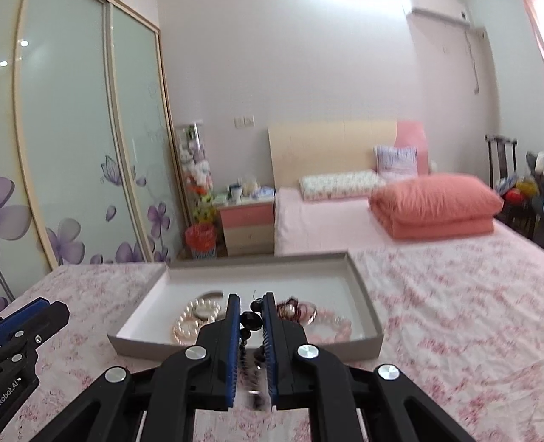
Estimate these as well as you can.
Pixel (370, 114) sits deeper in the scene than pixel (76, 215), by 1110 mm.
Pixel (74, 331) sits 308 mm from the camera.
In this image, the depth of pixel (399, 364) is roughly 227 mm.
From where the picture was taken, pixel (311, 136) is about 2192 mm away.
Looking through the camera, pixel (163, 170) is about 2062 mm away.
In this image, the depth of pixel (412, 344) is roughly 249 mm.
